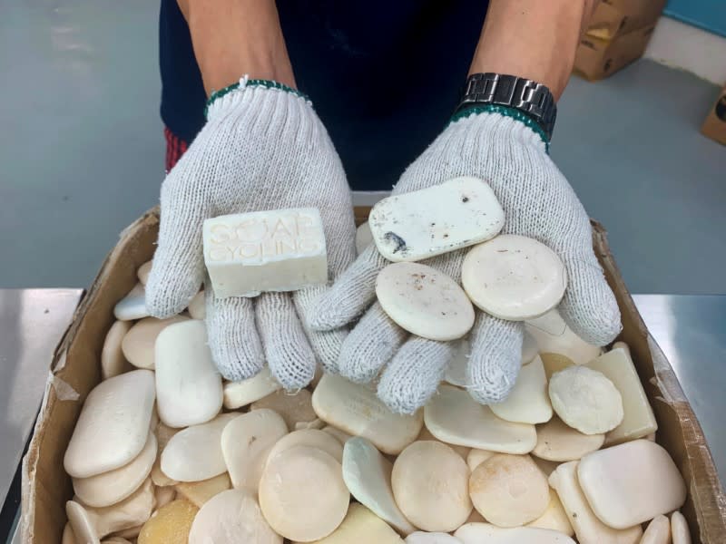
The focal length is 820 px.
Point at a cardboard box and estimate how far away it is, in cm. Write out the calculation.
Position in the image: (610, 53)
Edges: (574, 67), (652, 34)
Span in pixels = √((652 − 574)² + (67 − 34)²) = 85 px
Actual span ≈ 13.7 cm
Depth = focal length × actual span / span in pixels = 820 × 13.7 / 85 = 132.2 cm
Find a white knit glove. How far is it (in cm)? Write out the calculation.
Position in the image: (489, 335)
Edges: (380, 397), (552, 163)
Span in pixels = √((552 − 380)² + (397 − 163)²) = 290 px
Actual span ≈ 18.3 cm
Depth = focal length × actual span / span in pixels = 820 × 18.3 / 290 = 51.7 cm
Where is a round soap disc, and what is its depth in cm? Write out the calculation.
Position in the image: (514, 277)
Edges: (461, 270), (566, 285)
Span in pixels = √((566 − 461)² + (285 − 270)²) = 106 px
Actual span ≈ 6.6 cm
Depth = focal length × actual span / span in pixels = 820 × 6.6 / 106 = 51.1 cm
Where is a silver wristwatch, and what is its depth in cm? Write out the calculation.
Position in the image: (511, 97)
Edges: (466, 84), (556, 110)
Span in pixels = √((556 − 466)² + (110 − 84)²) = 94 px
Actual span ≈ 6.7 cm
Depth = focal length × actual span / span in pixels = 820 × 6.7 / 94 = 58.4 cm
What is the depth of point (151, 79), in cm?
127.7
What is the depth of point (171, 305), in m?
0.517
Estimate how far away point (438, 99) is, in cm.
75.9
